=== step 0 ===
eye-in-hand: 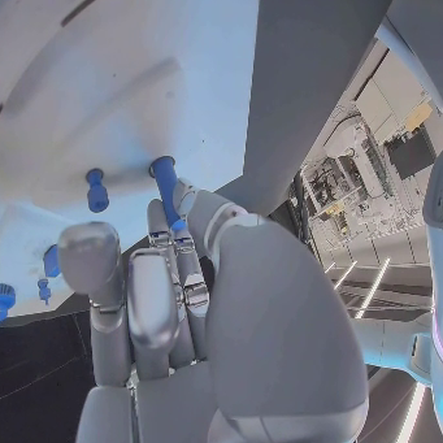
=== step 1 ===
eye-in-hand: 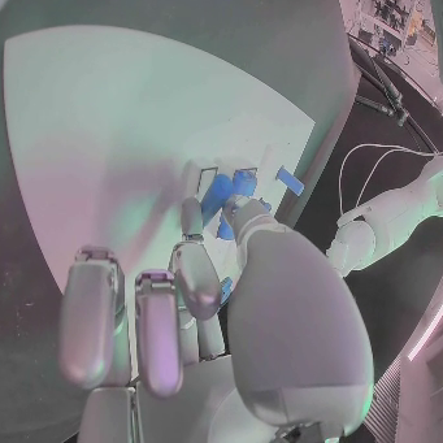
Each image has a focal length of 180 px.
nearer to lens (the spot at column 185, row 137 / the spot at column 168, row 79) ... The spot at column 168, row 79
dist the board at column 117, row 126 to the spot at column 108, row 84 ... 0.02 m
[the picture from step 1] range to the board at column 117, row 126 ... 0.08 m
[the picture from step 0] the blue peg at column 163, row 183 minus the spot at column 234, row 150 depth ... -0.06 m
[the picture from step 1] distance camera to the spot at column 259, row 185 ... 0.24 m
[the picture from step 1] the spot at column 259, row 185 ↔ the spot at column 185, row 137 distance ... 0.15 m
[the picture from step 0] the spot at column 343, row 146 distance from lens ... 2.08 m
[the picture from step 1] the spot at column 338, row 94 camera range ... 0.33 m
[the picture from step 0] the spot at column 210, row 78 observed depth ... 0.10 m
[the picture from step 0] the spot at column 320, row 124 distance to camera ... 0.24 m
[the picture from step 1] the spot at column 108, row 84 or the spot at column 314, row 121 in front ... The spot at column 108, row 84
